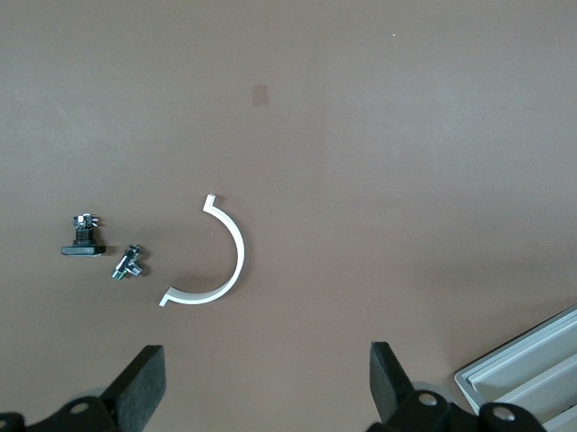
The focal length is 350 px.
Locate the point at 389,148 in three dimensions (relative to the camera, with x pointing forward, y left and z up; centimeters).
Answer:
(53.4, -15.1, 11.0)

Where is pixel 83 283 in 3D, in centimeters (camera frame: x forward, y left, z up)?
(55.9, 33.5, -10.3)

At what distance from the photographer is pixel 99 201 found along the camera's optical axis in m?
0.537

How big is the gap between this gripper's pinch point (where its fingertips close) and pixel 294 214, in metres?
0.390

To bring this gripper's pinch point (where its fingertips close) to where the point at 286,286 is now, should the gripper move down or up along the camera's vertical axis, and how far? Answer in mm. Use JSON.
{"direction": "down", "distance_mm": 46}

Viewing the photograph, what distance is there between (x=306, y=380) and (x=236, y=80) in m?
0.500

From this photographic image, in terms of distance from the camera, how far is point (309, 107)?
52.1cm

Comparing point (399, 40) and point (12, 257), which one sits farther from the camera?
point (12, 257)

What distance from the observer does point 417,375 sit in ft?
1.968

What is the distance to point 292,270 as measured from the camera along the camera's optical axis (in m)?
0.564

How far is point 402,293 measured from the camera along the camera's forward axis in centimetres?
57.4

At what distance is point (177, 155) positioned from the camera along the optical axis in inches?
20.82

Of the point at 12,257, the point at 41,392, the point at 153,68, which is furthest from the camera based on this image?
the point at 41,392

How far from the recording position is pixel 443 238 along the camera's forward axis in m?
0.560

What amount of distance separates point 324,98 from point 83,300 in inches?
19.63

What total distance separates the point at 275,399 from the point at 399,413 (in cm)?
56.6

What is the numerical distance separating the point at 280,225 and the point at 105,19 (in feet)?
1.283

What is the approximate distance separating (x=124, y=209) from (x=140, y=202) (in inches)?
1.04

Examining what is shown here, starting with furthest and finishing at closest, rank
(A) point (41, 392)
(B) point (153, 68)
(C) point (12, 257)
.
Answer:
(A) point (41, 392) > (C) point (12, 257) > (B) point (153, 68)

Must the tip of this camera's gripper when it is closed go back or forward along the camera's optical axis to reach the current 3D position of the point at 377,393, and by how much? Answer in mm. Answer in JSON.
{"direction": "back", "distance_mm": 25}

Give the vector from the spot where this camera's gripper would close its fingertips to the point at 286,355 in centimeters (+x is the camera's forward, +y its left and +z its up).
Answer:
(42.4, -0.2, -16.6)

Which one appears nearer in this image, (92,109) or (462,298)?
(92,109)

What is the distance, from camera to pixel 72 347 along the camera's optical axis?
57.6 centimetres

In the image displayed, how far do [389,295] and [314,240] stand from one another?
15.7 cm

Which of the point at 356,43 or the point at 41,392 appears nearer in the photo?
the point at 356,43

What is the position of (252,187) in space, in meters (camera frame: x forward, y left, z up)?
(0.540, 0.059, 0.050)

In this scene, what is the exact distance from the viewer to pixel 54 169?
1.732ft
